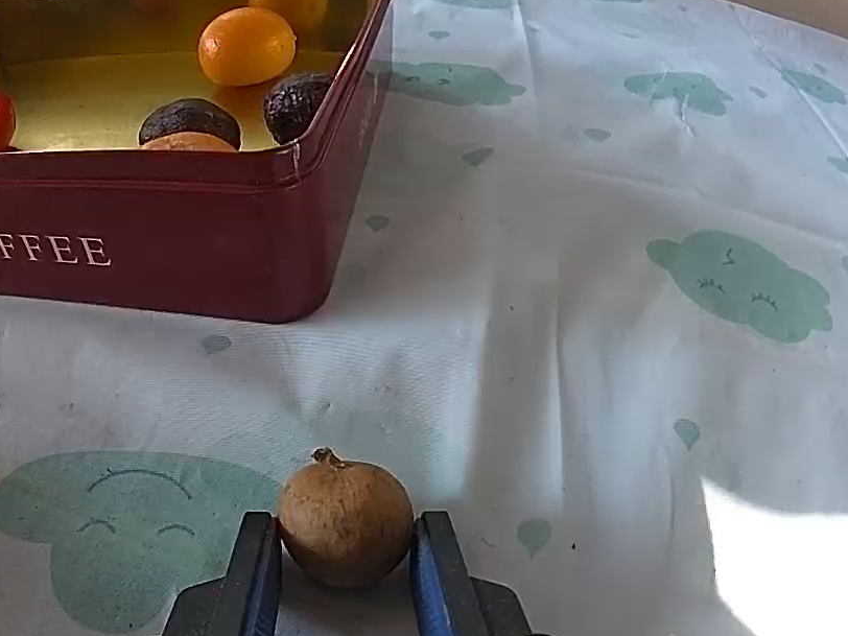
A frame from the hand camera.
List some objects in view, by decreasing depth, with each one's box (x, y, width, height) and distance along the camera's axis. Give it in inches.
- orange citrus fruit: [197, 6, 100, 81], 9.4 in
- dark wrinkled fruit: [262, 73, 70, 71], 7.8 in
- dark wrinkled fruit: [138, 98, 103, 51], 7.3 in

